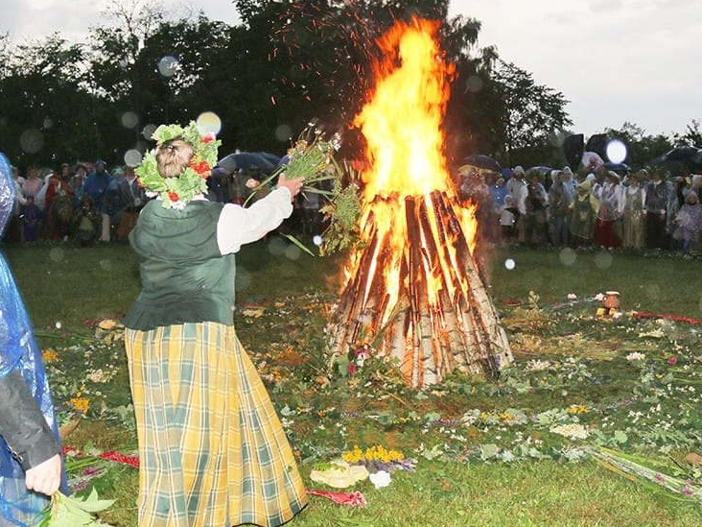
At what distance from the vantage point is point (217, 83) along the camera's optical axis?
5796 centimetres

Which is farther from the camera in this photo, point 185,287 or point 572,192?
point 572,192

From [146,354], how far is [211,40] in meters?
62.3

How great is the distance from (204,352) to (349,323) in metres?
4.39

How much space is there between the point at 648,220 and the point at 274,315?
42.5 ft

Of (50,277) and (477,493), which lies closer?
(477,493)

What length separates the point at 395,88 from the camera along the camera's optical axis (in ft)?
32.6

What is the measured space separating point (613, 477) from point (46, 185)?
21244 millimetres

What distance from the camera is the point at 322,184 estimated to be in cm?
1480

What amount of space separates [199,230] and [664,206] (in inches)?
763

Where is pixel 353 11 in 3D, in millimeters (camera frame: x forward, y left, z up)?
(35287, -92, 9801)

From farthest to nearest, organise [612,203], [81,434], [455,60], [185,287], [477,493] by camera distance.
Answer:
[455,60], [612,203], [81,434], [477,493], [185,287]

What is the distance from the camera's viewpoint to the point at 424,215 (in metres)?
9.36

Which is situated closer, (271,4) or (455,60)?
(455,60)

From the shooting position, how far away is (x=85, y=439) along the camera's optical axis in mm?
7349

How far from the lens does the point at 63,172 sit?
26.7 meters

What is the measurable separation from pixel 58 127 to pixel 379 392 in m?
51.4

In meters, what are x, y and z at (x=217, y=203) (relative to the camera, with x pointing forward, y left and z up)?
(4.99, 0.73, 0.33)

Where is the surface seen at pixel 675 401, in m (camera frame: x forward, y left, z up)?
(8.21, -2.87, -1.22)

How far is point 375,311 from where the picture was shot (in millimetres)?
9106

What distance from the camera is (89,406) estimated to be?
8.24m

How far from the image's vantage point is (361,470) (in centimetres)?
627

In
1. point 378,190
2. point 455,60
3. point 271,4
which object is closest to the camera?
point 378,190
